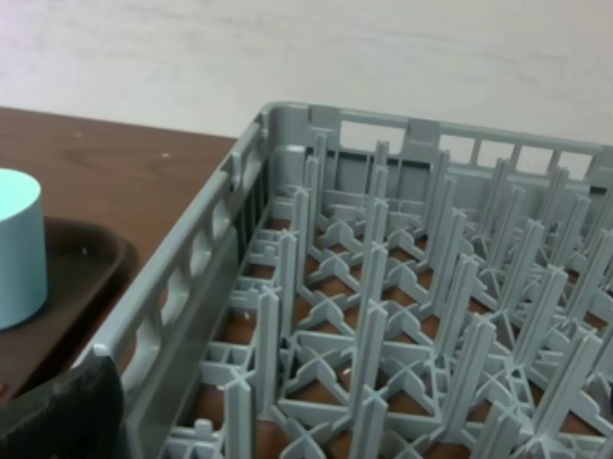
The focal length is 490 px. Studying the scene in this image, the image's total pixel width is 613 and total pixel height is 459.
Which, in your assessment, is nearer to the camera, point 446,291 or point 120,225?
point 446,291

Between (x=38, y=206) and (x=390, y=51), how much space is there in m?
0.397

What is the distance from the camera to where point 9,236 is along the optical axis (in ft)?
0.970

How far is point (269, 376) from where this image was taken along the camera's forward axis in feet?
0.858

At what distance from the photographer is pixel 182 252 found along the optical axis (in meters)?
0.258

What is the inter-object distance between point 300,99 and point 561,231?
34.0cm

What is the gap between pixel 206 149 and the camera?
1.953 feet

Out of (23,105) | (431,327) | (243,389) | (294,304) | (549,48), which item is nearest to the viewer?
(243,389)

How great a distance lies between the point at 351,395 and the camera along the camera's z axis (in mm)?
267

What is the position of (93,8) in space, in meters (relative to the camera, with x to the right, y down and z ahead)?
(-0.240, -0.252, 0.576)

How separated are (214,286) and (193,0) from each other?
384 millimetres

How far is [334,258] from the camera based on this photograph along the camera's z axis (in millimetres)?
382

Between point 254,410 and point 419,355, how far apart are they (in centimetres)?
15.0

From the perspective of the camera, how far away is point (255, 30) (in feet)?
1.836

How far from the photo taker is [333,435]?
26.4 centimetres

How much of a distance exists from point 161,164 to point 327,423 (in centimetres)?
38.2

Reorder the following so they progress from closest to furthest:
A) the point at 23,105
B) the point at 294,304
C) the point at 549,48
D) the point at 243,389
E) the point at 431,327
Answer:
the point at 243,389 < the point at 294,304 < the point at 431,327 < the point at 549,48 < the point at 23,105

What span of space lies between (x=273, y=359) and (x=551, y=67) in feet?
1.570

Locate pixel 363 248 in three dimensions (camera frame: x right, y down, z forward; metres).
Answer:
(0.048, 0.015, 0.402)

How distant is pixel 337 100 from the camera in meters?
0.585

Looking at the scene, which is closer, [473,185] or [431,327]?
[431,327]

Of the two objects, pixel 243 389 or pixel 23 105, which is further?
pixel 23 105

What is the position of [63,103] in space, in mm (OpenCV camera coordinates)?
(-301, -159, 643)
